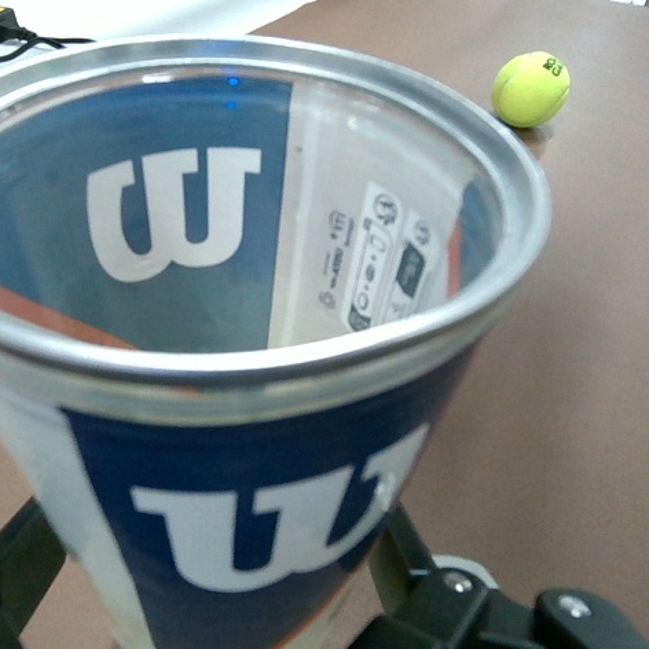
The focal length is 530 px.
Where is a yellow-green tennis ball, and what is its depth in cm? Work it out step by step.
Location: (530, 91)
Endpoints: (506, 65), (554, 113)
Size in pixels = sqrt((554 - 506)^2 + (113 - 65)^2) = 68 px
Actual size: about 6.1 cm
Depth = focal length * actual size / size in pixels = 530 * 6.1 / 68 = 47.5 cm
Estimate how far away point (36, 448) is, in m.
0.073
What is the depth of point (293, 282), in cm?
14.6
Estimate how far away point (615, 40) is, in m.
0.705
